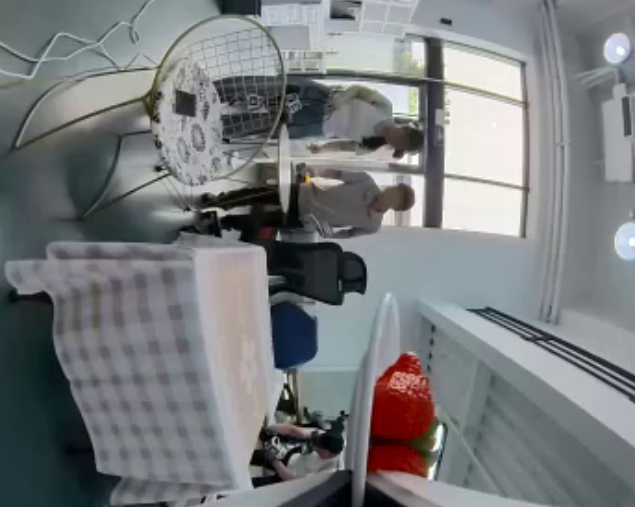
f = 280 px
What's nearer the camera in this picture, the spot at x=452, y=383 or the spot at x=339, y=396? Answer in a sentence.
The nearer one is the spot at x=452, y=383.
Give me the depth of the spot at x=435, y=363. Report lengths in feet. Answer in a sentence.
Its depth is about 12.7 feet.
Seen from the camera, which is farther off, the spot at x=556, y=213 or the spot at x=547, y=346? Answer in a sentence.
I'd go with the spot at x=556, y=213.
